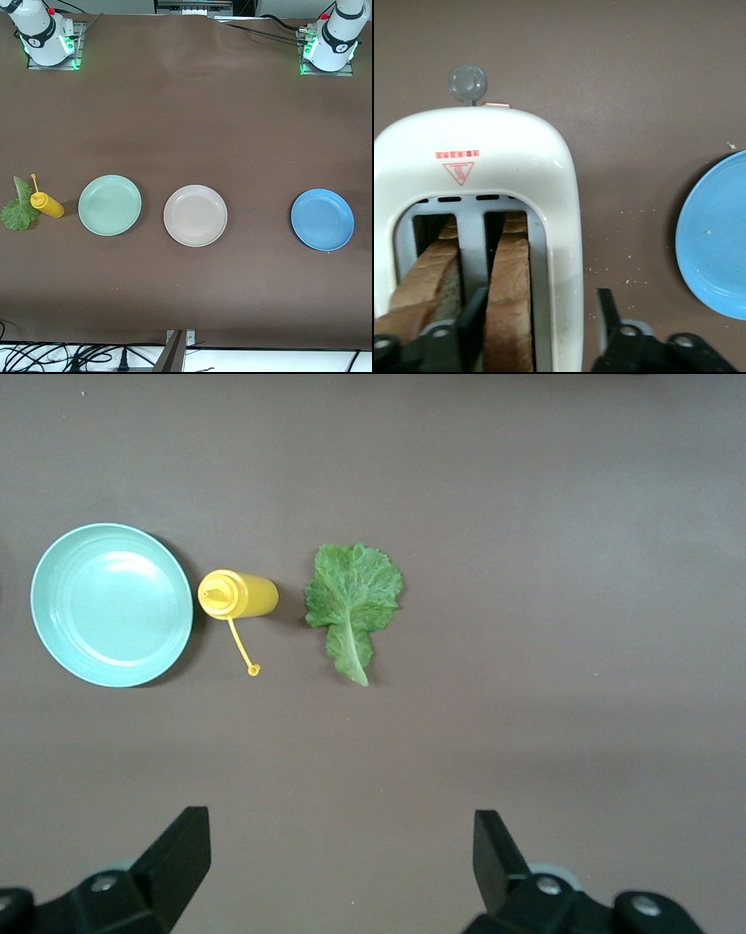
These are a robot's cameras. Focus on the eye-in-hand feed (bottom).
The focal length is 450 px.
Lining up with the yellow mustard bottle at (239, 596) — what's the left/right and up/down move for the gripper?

115 mm left, then 85 mm up

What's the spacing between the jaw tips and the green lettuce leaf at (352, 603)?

Roughly 400 mm

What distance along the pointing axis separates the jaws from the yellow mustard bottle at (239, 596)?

Roughly 273 mm

